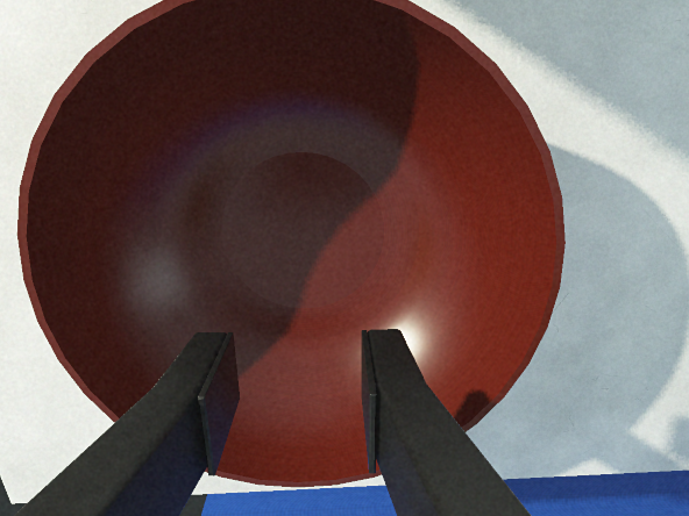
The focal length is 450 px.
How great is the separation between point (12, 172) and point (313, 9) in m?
0.158

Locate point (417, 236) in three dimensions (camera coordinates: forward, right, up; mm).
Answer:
(212, 34, 10)

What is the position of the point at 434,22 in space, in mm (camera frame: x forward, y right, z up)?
(133, 26, 68)

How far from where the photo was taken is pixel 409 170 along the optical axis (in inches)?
7.85

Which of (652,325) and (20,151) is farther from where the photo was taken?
(652,325)

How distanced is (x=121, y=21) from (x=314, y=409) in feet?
0.615

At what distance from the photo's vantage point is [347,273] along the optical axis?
22.2cm

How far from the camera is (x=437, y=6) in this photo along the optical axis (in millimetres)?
188

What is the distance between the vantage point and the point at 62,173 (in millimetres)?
154

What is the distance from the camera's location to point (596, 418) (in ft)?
0.859

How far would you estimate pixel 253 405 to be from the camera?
0.211 metres

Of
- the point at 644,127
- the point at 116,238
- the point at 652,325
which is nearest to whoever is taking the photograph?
the point at 116,238

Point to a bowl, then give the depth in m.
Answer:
[291,214], 0.211 m

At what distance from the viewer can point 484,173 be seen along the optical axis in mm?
177

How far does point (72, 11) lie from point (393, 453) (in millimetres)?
207

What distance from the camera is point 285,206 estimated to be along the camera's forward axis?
0.686 feet

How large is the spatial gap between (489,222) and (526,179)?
2.9cm

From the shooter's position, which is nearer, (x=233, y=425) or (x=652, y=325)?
(x=233, y=425)
